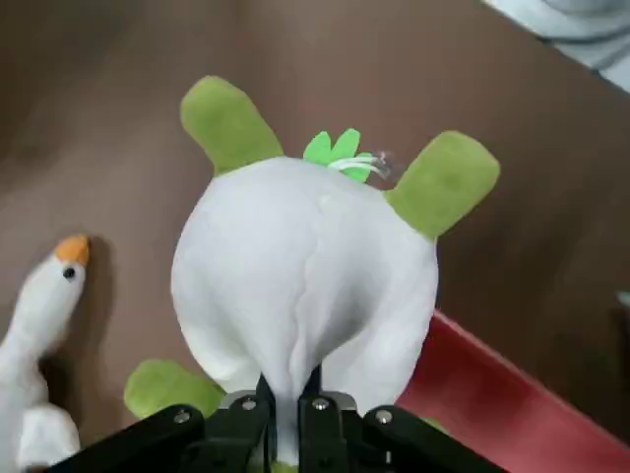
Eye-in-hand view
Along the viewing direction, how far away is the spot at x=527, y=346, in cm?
Around 40.1 centimeters.

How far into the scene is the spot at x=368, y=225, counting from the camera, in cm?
Around 15.9 centimeters.

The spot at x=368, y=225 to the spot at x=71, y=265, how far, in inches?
Around 13.3 inches.

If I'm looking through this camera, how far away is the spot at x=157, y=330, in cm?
Around 40.1 centimeters.

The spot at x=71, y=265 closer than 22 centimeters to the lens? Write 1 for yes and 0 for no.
0

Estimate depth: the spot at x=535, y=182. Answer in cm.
Around 40.5 centimeters.

